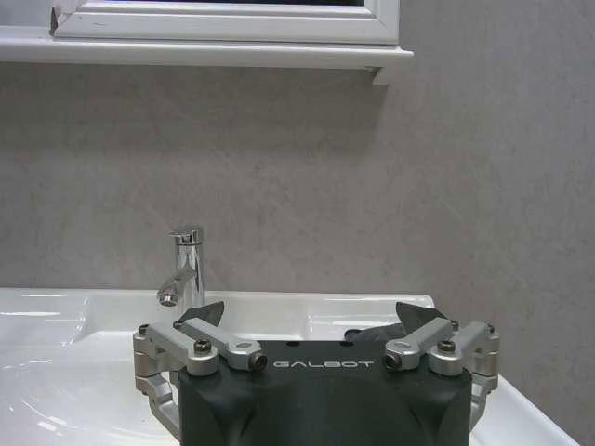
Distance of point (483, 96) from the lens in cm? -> 62.4
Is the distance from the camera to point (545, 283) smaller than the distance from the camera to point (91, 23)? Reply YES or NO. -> NO
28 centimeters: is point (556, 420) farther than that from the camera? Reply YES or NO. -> YES
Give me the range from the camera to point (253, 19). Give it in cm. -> 49.9
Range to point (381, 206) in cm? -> 63.9
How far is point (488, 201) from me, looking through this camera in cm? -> 64.1
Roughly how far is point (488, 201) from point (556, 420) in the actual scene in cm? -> 43.7
